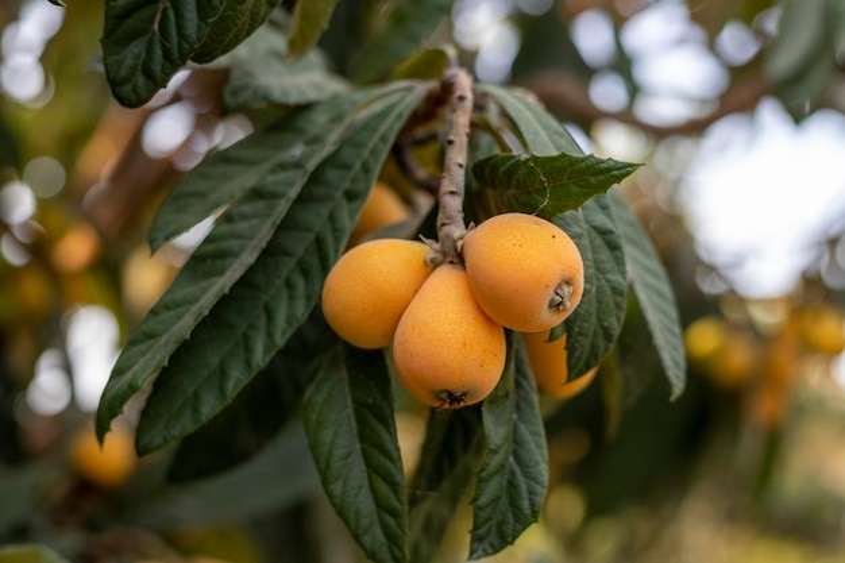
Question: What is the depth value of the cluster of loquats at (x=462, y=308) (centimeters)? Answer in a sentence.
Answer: The depth of the cluster of loquats at (x=462, y=308) is 47.8 cm.

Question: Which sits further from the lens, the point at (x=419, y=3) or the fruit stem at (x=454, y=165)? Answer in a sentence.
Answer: Between the fruit stem at (x=454, y=165) and the point at (x=419, y=3), the object deeper in the scene is the point at (x=419, y=3).

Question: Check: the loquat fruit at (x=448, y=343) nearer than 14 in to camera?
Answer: no

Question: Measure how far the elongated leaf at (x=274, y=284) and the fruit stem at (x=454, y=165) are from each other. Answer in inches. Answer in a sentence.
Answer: Between the elongated leaf at (x=274, y=284) and the fruit stem at (x=454, y=165), the distance is 3.0 in.

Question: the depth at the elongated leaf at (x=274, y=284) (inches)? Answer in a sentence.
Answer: The distance from the camera to the elongated leaf at (x=274, y=284) is 21.2 in.

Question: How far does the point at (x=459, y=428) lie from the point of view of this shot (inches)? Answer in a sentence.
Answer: The range from the camera to the point at (x=459, y=428) is 22.2 in.

